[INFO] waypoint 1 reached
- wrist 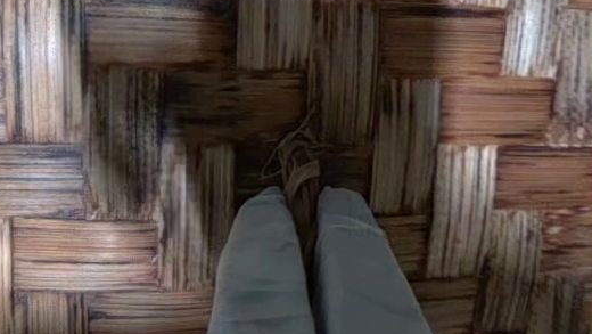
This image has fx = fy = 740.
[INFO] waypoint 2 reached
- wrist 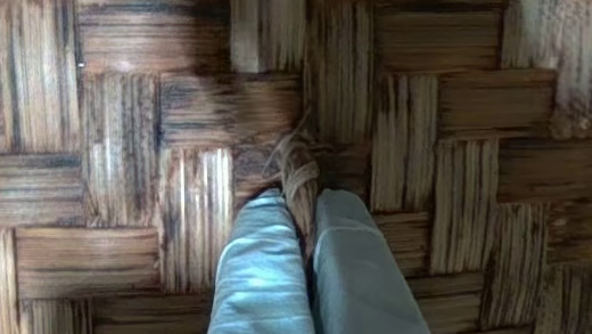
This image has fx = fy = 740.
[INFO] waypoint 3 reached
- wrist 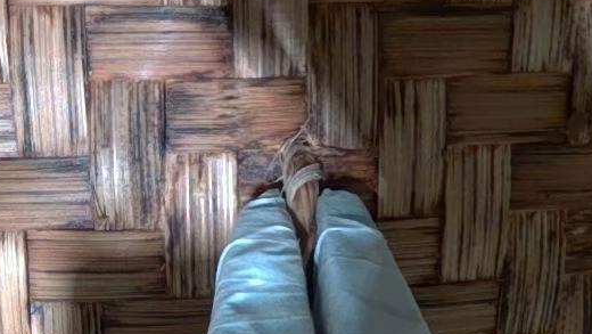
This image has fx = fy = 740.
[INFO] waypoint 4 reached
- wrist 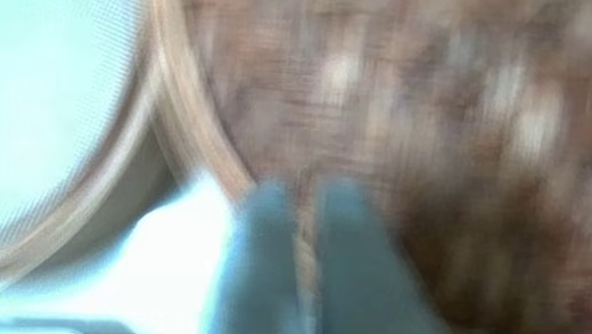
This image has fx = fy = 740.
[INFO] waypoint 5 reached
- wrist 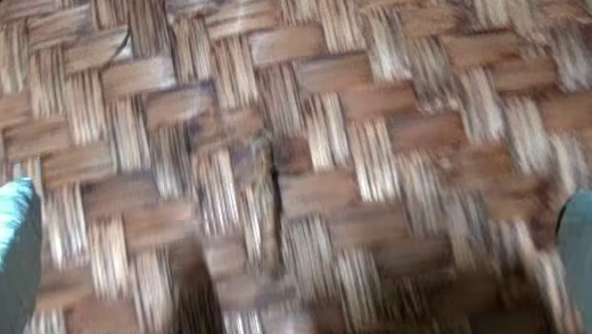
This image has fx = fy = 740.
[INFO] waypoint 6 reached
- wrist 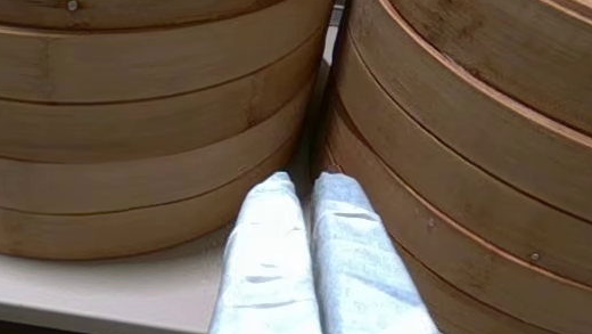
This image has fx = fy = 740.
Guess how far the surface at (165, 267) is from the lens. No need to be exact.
321 millimetres
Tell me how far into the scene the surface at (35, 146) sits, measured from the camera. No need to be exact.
273 millimetres
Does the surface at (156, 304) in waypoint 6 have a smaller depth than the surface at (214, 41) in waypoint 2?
Nope
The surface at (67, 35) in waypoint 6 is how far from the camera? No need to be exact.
246 millimetres
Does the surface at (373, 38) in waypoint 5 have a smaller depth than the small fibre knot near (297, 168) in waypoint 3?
Nope
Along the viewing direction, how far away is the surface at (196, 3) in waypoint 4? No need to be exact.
250 millimetres
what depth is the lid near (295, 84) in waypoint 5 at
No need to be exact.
262 millimetres
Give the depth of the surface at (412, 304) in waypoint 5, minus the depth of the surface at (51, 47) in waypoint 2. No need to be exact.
93 millimetres
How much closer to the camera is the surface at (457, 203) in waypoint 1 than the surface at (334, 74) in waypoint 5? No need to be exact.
90 millimetres
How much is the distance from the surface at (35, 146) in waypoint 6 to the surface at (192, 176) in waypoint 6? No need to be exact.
71 millimetres
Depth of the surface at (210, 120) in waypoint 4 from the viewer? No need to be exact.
244 millimetres
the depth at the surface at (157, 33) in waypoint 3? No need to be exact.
127 millimetres
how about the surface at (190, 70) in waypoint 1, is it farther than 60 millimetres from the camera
Yep
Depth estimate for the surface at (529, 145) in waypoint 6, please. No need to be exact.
258 millimetres
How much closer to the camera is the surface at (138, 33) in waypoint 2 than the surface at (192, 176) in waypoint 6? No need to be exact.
162 millimetres
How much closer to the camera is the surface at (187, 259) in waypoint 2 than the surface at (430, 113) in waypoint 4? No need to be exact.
80 millimetres
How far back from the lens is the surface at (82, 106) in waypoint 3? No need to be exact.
128 millimetres
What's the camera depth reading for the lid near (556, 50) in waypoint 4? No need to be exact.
245 millimetres
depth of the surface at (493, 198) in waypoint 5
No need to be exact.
252 millimetres
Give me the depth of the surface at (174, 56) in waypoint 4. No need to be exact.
246 millimetres
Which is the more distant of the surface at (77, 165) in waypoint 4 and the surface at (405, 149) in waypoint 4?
The surface at (77, 165) in waypoint 4
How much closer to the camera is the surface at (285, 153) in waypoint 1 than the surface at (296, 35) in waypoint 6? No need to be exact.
145 millimetres
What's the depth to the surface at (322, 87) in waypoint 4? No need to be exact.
246 millimetres
